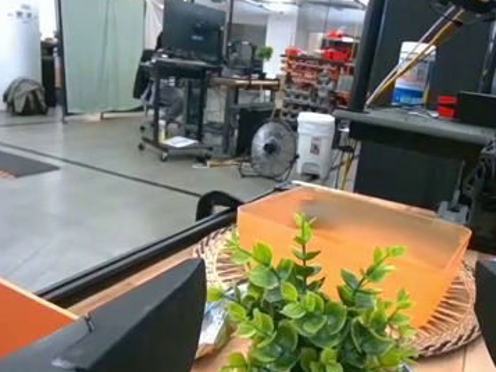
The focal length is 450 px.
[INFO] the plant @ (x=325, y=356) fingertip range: 120 mm
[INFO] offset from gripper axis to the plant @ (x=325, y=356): right: 2 mm / down: 89 mm
